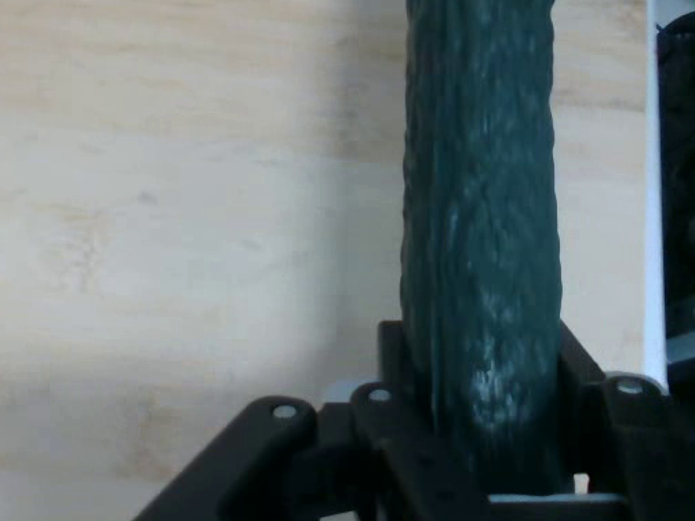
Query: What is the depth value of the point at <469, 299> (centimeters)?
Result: Around 16.2 cm.
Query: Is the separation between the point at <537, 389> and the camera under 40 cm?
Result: Yes.
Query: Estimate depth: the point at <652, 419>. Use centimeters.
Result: Around 13.5 cm.
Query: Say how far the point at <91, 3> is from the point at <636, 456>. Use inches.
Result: Around 8.3 in.
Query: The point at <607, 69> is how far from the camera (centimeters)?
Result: Around 26.6 cm.
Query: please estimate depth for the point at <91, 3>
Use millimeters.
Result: Around 257 mm.
